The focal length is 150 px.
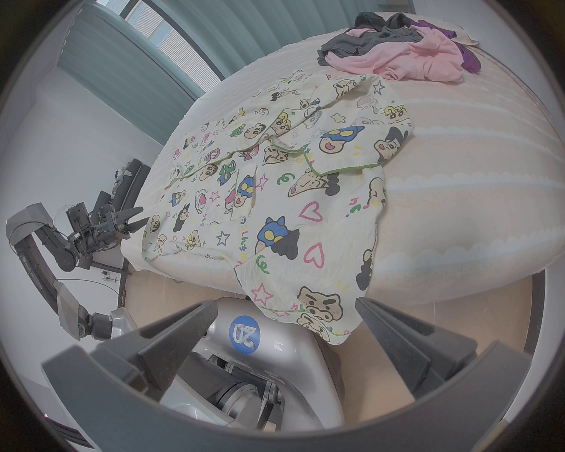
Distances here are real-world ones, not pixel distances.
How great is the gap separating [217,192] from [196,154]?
0.241m

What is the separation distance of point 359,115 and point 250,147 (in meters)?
0.189

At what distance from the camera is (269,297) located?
167 mm

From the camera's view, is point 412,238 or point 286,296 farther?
point 286,296

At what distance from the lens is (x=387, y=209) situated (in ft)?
0.419

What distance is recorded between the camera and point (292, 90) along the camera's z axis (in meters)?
0.268

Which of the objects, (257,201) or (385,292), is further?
(257,201)

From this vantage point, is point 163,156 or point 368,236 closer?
point 368,236

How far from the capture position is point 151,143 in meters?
1.724

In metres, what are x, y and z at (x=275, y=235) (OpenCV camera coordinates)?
(-0.007, 0.011, 0.161)

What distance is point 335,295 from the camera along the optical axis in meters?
0.131

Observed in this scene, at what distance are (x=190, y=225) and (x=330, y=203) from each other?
0.247 metres

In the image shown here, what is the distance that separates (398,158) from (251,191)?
18.7 cm

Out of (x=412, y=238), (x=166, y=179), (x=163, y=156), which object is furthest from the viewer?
(x=163, y=156)

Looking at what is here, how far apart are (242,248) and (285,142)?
17.6 centimetres

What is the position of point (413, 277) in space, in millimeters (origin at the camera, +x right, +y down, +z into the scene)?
(118, 46, 106)

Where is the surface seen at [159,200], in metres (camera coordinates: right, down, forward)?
(-0.414, -0.084, 0.426)

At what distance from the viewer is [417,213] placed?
113mm

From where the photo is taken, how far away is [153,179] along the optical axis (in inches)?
24.23

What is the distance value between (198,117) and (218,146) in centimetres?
58.3

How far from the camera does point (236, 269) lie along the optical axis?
0.551 feet

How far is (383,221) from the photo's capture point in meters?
0.127

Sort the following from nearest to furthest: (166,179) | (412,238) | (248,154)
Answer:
(412,238) < (248,154) < (166,179)
